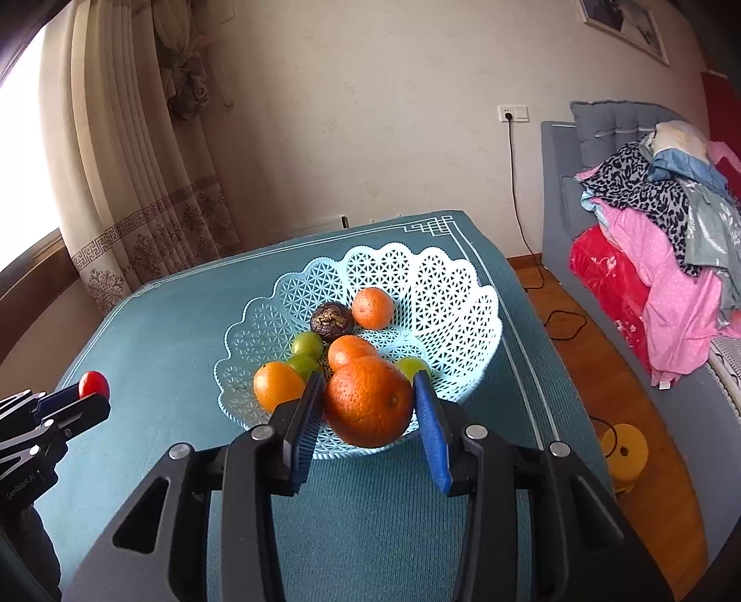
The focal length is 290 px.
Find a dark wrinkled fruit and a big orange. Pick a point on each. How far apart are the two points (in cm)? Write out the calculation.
Dark wrinkled fruit: at (333, 320), depth ~ 25.6 cm
Big orange: at (369, 400), depth ~ 10.4 cm
Gap in the image plane ~ 3.9 cm
Depth gap = 25.6 - 10.4 = 15.2 cm
Total distance = sqrt(gap in the image plane**2 + depth gap**2) = sqrt(3.9**2 + 15.2**2) = 15.7 cm
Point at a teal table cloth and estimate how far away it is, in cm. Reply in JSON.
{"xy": [369, 529], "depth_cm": 13.1}
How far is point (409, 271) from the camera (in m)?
0.275
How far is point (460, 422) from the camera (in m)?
0.084
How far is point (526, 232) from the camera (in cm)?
144.8
